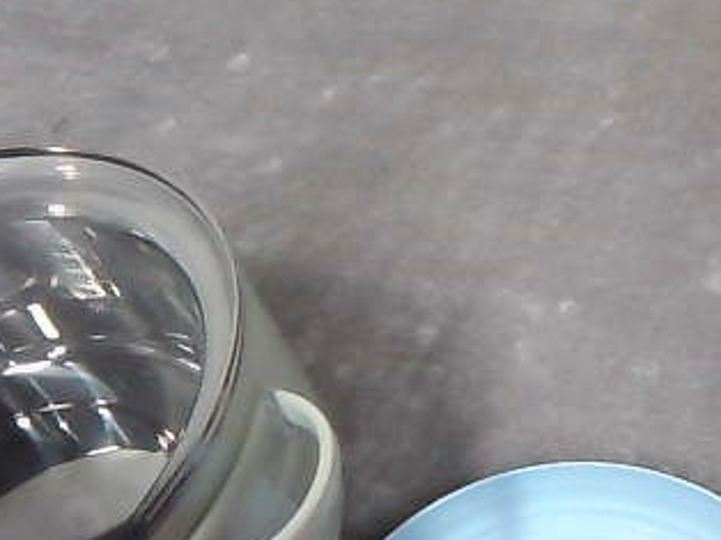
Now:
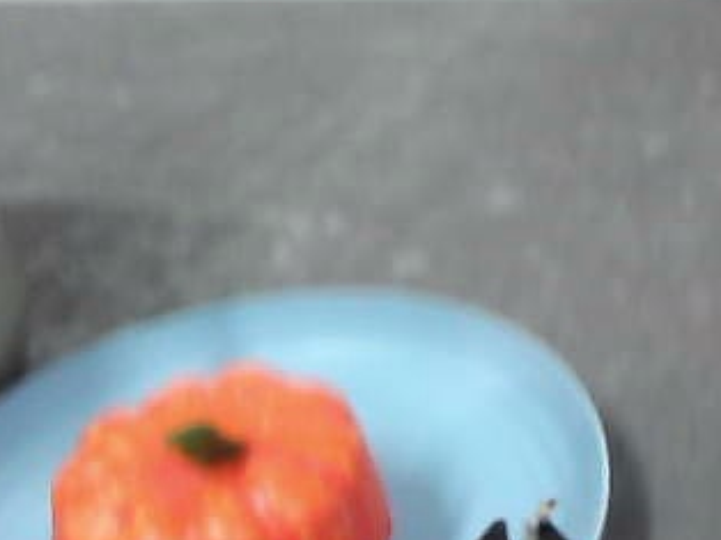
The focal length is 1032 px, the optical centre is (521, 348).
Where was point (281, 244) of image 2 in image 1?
[522, 341]
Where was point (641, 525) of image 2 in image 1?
out of view
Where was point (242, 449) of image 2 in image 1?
out of view
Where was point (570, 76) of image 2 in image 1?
out of view
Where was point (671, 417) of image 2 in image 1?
out of view
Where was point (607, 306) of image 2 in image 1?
out of view
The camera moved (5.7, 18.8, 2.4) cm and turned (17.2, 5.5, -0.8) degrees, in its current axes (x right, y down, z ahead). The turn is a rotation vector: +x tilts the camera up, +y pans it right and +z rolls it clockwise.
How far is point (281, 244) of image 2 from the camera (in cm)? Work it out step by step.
In image 1: (522, 341)
Lens distortion: small
Without the rotation = (522, 341) rotated by (-17.2, -5.5, 0.8) degrees = (418, 660)
Disparity in y = 660 - 244 = 416 px
Pixels from centre = 660 - 348 = 312 px
Depth = (focal length × move down - pixels from centre × move ahead) / disparity = (1032 × 18.8 - 312 × 2.4) / 416 = (19401.6 - 748.8) / 416 = 18652.8 / 416 = 44.8 cm
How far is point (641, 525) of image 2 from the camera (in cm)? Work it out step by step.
In image 1: out of view, so can't triangulate
Estimated depth ≈ 29.3 cm
